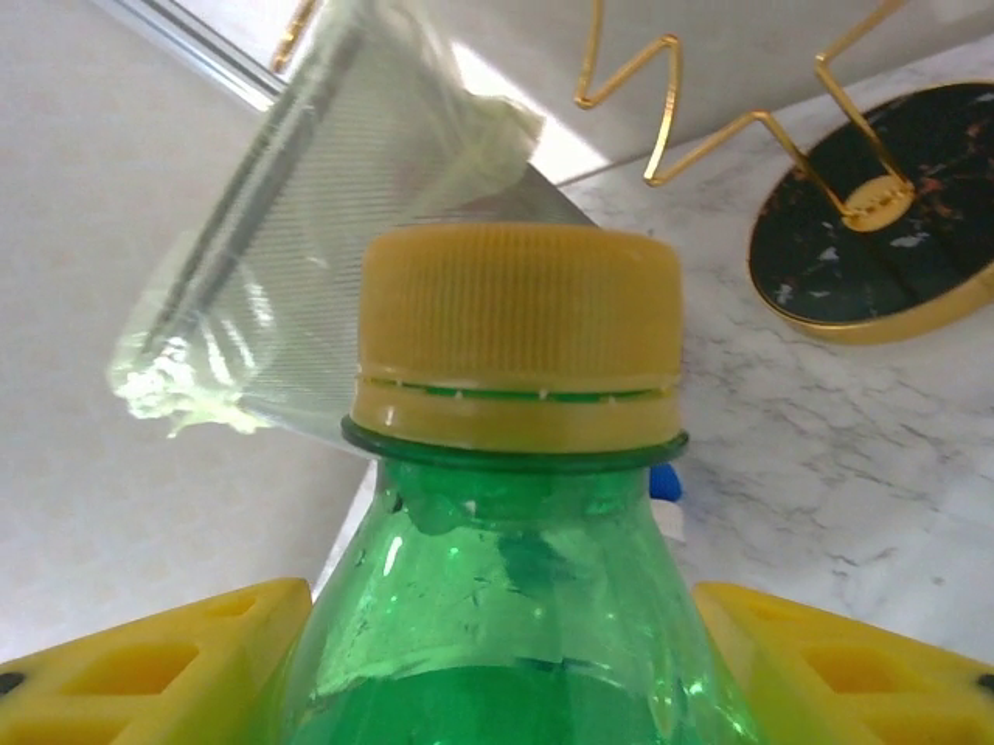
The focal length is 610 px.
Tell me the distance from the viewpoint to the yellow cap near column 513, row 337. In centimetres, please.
6.8 centimetres
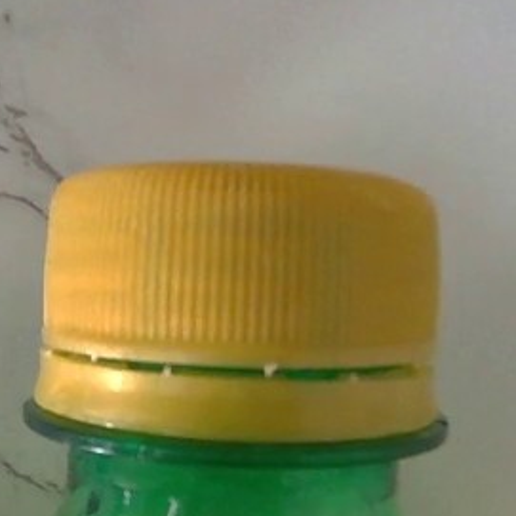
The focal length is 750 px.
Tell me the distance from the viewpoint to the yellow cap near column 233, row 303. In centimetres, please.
6.7 centimetres
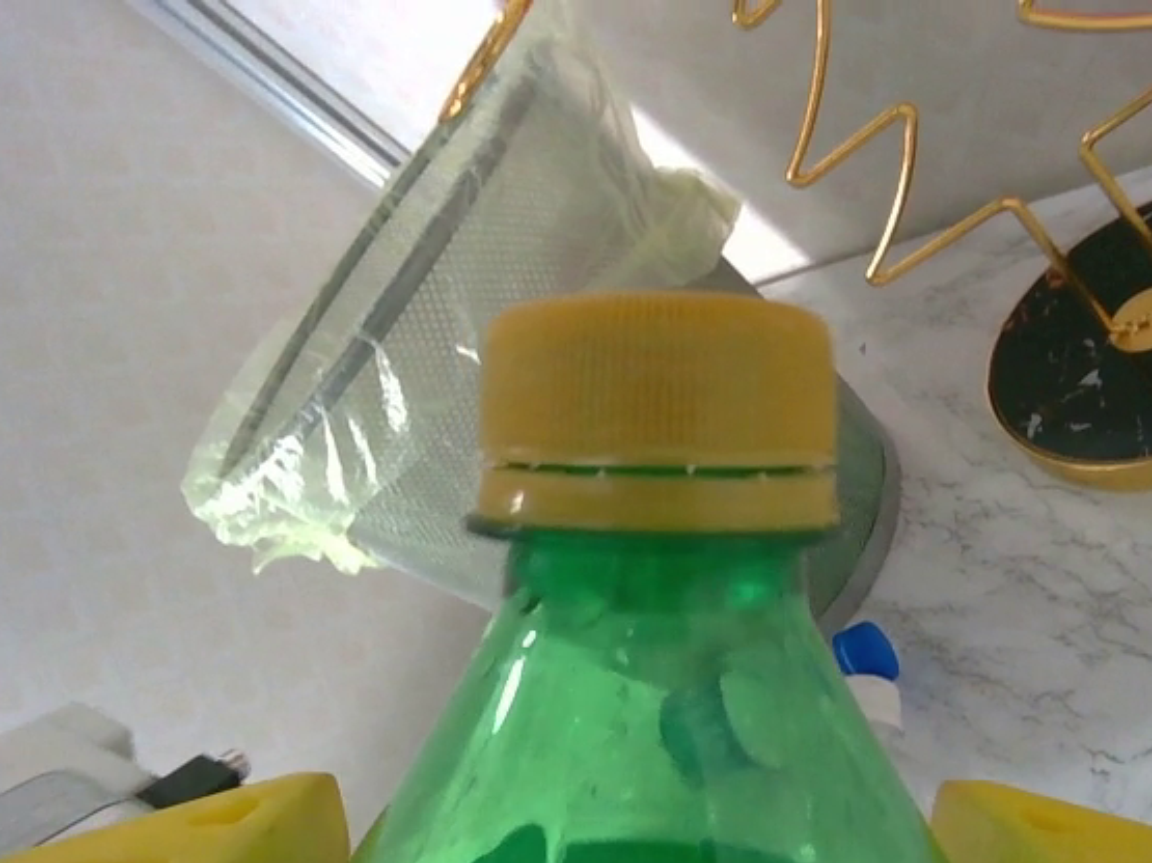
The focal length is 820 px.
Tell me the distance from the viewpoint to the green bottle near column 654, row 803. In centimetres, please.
6.9 centimetres
